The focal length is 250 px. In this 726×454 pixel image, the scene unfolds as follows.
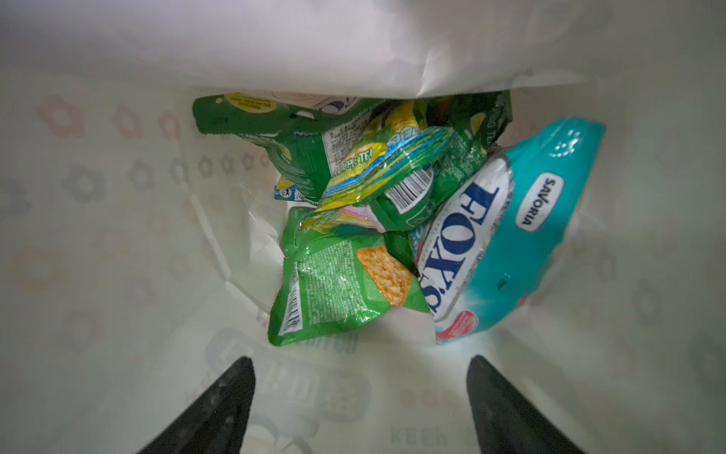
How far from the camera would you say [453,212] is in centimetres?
14.5

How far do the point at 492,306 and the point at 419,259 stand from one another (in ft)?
0.153

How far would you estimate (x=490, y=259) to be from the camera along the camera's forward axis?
13.3 centimetres

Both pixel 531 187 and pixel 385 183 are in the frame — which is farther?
pixel 385 183

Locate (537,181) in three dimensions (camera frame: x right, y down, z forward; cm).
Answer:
(8.0, -1.8, 11.5)

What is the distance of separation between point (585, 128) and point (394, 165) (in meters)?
0.082

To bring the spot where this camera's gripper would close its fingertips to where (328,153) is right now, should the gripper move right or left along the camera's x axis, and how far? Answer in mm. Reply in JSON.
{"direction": "left", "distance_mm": 22}

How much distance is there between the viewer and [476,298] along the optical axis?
5.47 inches

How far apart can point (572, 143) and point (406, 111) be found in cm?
7.9

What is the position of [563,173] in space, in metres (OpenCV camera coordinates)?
(0.088, -0.020, 0.110)

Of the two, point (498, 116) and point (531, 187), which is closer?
point (531, 187)

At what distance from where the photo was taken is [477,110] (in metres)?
0.152

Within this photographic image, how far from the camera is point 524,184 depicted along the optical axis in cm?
11.8

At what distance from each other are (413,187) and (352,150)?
0.160 ft

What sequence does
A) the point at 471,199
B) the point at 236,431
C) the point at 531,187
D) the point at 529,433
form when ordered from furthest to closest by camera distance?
the point at 471,199
the point at 531,187
the point at 236,431
the point at 529,433

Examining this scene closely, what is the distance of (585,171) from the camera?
0.108m

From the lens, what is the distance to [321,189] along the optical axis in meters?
0.194

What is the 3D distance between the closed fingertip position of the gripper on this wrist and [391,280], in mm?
76

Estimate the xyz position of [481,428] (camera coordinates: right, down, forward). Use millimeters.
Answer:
(41, 64, 86)

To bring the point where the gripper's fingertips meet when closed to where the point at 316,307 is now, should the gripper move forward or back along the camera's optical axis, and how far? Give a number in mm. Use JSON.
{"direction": "forward", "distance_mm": 76}

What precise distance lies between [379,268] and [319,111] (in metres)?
0.099

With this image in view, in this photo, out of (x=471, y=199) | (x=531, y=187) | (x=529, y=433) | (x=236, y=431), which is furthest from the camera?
(x=471, y=199)

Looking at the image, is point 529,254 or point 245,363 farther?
point 529,254

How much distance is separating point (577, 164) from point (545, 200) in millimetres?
18

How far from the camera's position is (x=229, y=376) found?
8.1 centimetres

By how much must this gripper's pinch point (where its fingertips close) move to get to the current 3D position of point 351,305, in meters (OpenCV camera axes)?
(-0.007, 0.000, 0.073)

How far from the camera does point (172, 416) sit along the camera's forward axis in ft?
0.407
